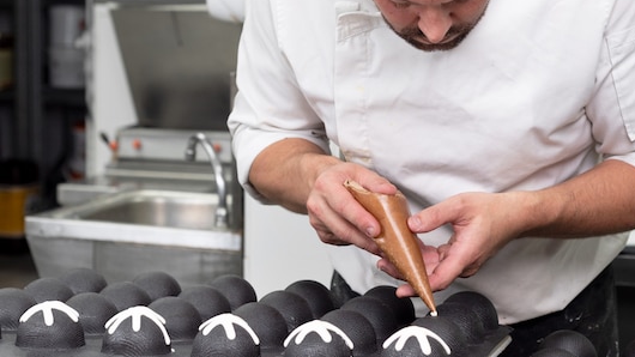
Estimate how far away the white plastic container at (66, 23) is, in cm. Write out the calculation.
Endpoints: (66, 5), (66, 46)
Actual size ≈ 21.8 cm
Apparent size = 46 - 5 = 41 px
Focal length ≈ 1140 px
Depth = focal length × actual size / apparent size = 1140 × 21.8 / 41 = 606.1 cm
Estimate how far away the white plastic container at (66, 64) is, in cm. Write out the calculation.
Endpoints: (66, 46), (66, 88)
Actual size ≈ 22.1 cm
Apparent size = 88 - 46 = 42 px
Depth = focal length × actual size / apparent size = 1140 × 22.1 / 42 = 599.9 cm
